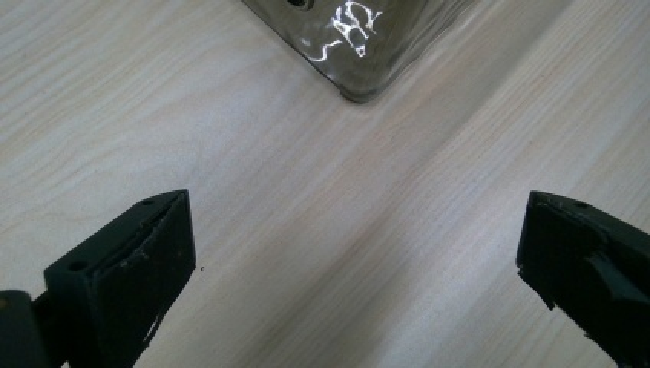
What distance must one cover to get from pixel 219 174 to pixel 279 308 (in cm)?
6.0

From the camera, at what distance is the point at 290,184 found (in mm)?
141

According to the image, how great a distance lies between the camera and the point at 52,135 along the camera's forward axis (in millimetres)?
139

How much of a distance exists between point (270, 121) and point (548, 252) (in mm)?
112

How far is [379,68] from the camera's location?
0.122 m

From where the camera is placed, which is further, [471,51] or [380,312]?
[471,51]

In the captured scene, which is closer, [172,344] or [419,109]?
[172,344]

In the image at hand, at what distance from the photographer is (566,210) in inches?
2.67

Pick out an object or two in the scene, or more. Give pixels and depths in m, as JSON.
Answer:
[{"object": "container", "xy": [361, 46], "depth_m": 0.113}]

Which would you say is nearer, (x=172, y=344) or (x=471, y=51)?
(x=172, y=344)

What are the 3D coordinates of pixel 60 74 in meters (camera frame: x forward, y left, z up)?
(0.144, 0.115, 0.048)

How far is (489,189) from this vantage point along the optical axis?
0.147 m

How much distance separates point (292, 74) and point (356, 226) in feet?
0.243

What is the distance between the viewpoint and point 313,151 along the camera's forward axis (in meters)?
0.145

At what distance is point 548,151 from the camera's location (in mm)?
153

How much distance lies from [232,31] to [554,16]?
6.33 inches

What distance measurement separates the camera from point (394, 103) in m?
0.152

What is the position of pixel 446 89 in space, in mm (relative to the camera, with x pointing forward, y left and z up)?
(155, -57, 44)
